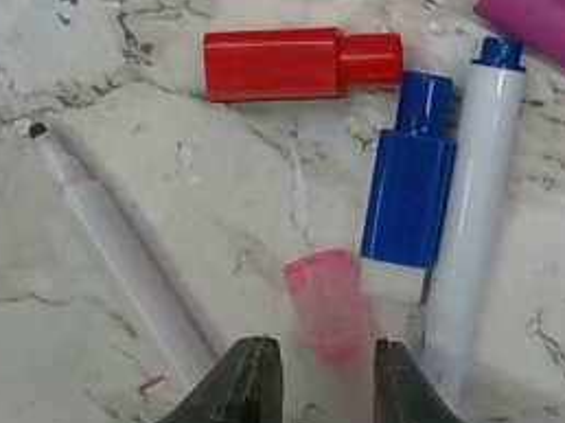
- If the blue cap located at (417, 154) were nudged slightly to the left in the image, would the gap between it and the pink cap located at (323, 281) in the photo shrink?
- Yes
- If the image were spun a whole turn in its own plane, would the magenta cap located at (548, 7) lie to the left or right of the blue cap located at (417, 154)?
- Right
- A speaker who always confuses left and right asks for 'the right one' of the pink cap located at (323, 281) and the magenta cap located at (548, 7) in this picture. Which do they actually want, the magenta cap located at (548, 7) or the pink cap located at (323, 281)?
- The pink cap
